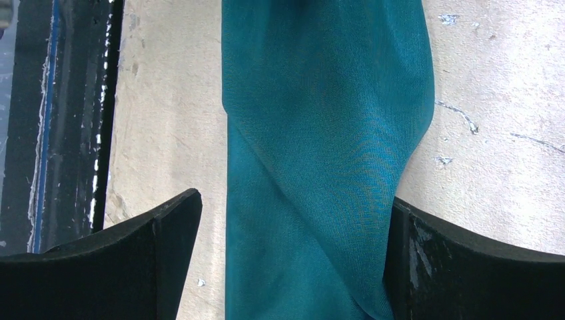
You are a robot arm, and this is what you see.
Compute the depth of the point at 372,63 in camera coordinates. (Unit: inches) about 6 in
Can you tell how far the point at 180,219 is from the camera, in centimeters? about 12 cm
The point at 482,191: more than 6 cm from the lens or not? yes
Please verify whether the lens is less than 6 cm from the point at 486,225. no
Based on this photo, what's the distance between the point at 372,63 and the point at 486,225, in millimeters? about 94 mm
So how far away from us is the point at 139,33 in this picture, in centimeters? about 21 cm
